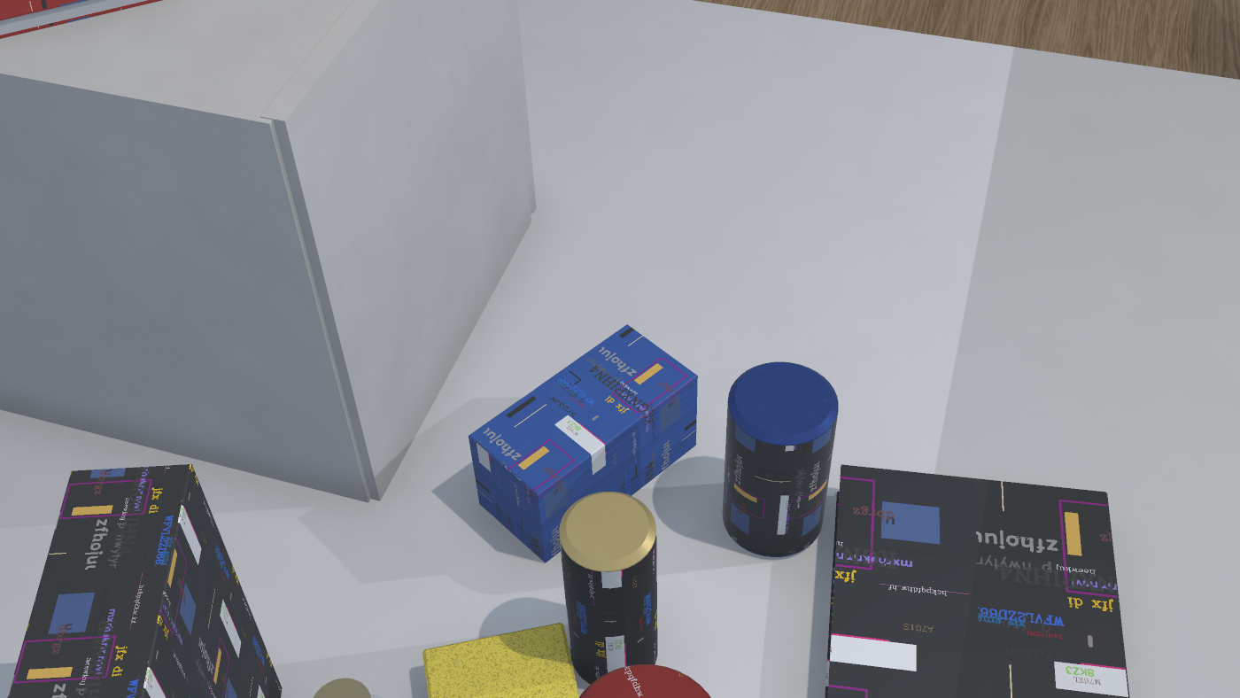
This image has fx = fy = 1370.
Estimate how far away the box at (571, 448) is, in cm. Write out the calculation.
True span ≈ 15.9 cm
Endpoints: (490, 512), (680, 363)
Apparent span = √((680 − 490)² + (512 − 363)²) = 241 px
Depth = focal length × true span / apparent span = 1370 × 15.9 / 241 = 90.4 cm
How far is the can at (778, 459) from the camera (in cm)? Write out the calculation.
True span ≈ 6.3 cm
Endpoints: (726, 454), (830, 464)
Apparent span = √((830 − 726)² + (464 − 454)²) = 104 px
Depth = focal length × true span / apparent span = 1370 × 6.3 / 104 = 83.0 cm
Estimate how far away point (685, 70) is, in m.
1.258
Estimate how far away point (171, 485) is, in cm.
66.3
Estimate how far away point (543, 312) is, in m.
1.048
